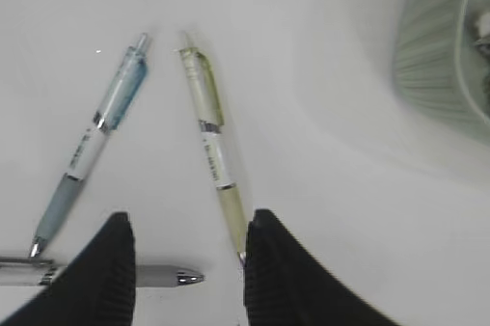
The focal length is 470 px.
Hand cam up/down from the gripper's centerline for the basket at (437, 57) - up
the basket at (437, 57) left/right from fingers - 0.110 m right
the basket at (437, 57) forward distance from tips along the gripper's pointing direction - 0.098 m
